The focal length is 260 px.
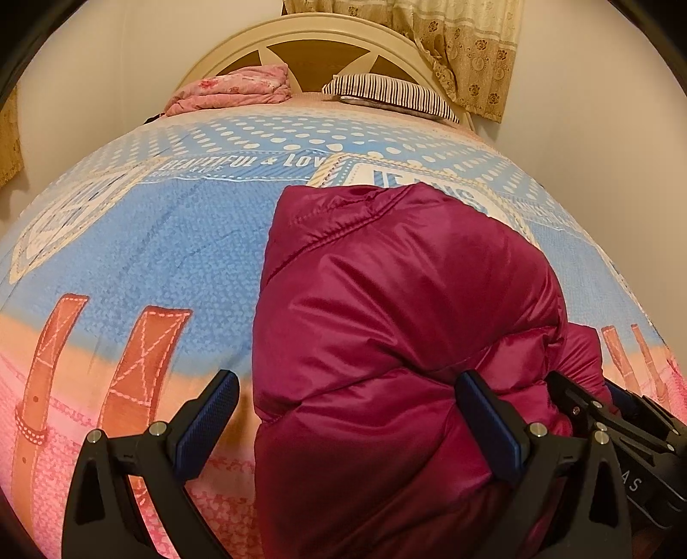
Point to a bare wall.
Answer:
(601, 171)

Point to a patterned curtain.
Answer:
(464, 56)

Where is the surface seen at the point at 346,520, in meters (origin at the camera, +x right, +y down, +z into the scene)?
(0.001, 0.076, 0.065)

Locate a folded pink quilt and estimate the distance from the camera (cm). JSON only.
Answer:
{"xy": [232, 90], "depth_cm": 78.0}

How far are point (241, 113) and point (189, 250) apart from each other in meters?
0.734

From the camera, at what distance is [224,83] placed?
2.508 ft

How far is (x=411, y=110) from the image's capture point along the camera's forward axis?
3.131 ft

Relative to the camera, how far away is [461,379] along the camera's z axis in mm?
96

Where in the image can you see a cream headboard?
(313,38)

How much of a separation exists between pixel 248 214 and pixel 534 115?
6.308 feet

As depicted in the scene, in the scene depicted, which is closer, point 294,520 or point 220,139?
point 294,520

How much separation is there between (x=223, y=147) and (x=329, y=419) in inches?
19.05

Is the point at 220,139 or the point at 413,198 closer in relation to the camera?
the point at 413,198

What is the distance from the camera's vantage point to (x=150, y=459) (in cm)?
4.5

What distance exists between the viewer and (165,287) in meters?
0.165

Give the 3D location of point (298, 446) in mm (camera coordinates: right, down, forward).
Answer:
(-14, 47, 72)

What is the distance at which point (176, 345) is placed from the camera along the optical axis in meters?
0.140

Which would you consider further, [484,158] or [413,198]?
[484,158]

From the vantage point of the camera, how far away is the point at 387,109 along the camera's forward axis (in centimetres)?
95.8

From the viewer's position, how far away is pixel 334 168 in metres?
0.339

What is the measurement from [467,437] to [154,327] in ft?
0.616

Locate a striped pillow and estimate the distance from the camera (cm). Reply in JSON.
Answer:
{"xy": [386, 92], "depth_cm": 92.0}
